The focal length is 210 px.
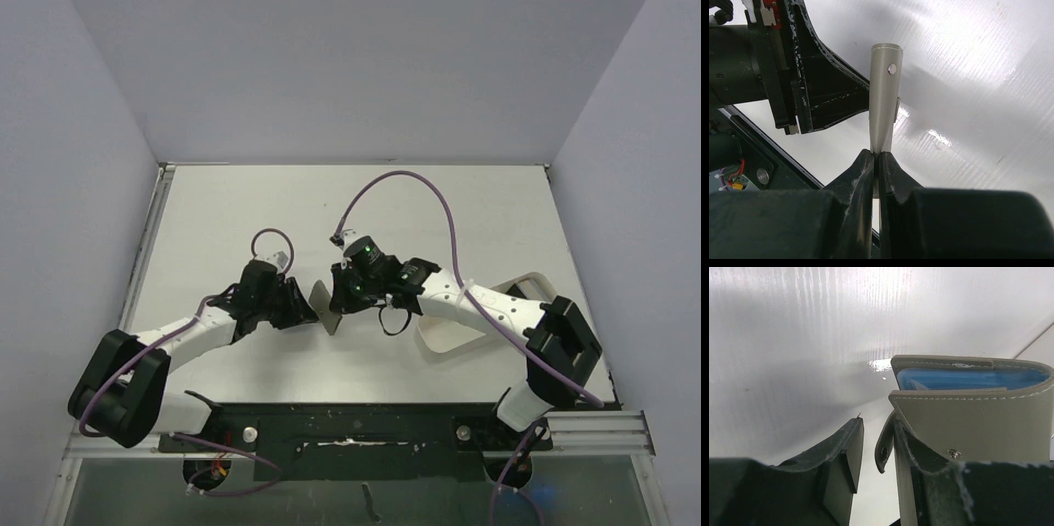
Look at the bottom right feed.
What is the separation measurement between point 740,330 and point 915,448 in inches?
4.46

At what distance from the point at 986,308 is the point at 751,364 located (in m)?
0.247

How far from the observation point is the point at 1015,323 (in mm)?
296

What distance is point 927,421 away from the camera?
0.118 metres

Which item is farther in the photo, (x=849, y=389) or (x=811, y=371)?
(x=849, y=389)

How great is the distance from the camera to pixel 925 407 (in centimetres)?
11.4

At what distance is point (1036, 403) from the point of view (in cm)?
10.1

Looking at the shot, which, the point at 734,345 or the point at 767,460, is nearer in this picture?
the point at 734,345

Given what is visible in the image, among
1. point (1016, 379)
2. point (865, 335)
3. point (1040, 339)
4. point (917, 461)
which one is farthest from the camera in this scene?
point (1040, 339)

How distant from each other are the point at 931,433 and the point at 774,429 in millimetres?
105

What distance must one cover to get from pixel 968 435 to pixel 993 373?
37 millimetres

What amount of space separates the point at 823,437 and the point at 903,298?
0.130 metres

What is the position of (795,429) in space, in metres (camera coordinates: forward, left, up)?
(0.153, 0.064, -0.023)

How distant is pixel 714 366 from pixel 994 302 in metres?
0.279

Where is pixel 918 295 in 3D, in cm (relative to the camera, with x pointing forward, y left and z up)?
(17.9, -3.0, 8.8)

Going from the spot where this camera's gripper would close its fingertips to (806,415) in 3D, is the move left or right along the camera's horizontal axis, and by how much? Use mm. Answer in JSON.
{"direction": "left", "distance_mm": 52}

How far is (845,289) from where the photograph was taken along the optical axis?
14.2cm

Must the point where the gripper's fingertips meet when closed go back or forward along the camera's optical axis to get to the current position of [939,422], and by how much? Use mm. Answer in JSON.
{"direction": "back", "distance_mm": 33}

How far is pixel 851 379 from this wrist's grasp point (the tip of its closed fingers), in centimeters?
4.1

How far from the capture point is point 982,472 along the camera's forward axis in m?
0.032

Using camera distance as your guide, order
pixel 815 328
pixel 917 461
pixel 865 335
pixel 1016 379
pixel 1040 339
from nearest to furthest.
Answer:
pixel 917 461
pixel 1016 379
pixel 815 328
pixel 865 335
pixel 1040 339

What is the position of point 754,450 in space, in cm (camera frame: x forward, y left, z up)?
(14.1, 8.7, -3.5)

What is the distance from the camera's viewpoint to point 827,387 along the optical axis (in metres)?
0.157

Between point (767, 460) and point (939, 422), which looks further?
point (767, 460)

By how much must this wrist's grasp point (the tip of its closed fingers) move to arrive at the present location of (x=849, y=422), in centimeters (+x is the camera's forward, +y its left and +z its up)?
(-1.7, 1.7, 0.1)

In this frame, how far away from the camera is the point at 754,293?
0.114 m

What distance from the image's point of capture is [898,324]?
0.580ft
